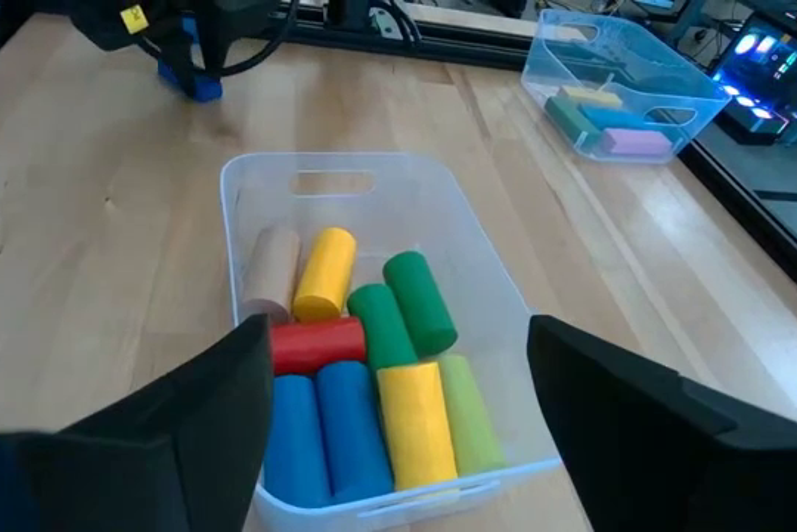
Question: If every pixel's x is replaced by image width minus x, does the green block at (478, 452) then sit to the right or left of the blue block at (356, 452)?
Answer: left

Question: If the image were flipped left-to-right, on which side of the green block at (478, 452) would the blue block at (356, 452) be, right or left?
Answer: right

